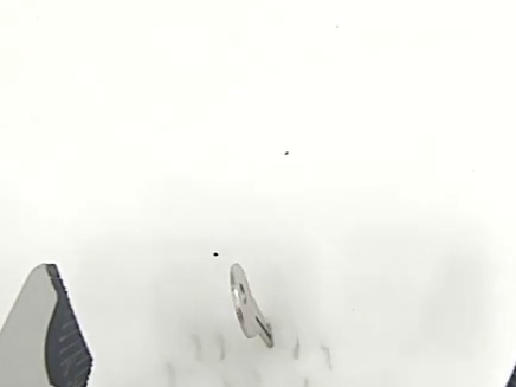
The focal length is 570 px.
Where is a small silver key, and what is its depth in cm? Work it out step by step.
Location: (250, 302)
Opposite edges: (230, 274), (265, 346)
Size in pixels = √((265 − 230)² + (346 − 274)²) = 80 px
Actual size ≈ 2.2 cm
Distance from the camera = focal length × actual size / size in pixels = 570 × 2.2 / 80 = 15.7 cm
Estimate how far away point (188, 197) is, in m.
0.16
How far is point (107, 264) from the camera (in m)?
0.16
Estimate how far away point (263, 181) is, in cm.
15.9
